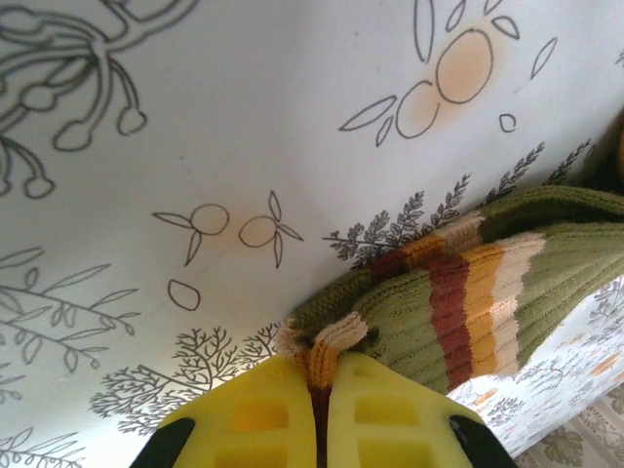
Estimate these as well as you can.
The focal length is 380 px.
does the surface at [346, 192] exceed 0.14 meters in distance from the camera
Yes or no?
No

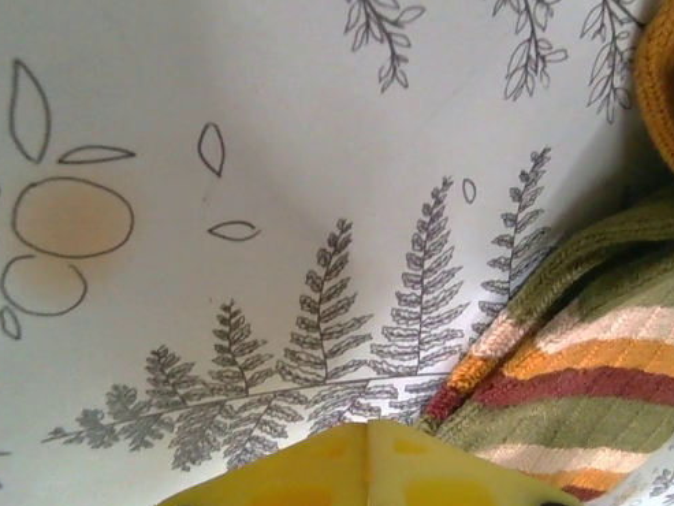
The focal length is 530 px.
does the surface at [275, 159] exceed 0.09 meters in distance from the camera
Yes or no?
No

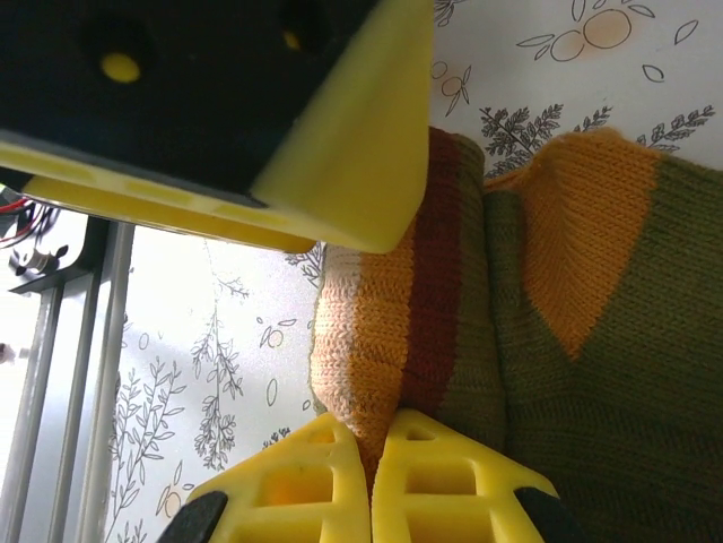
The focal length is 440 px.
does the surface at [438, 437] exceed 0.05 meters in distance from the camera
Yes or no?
Yes

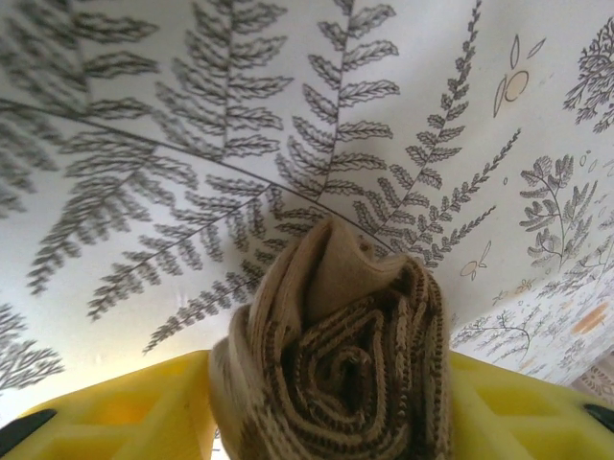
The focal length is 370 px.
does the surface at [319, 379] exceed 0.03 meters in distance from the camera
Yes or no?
Yes

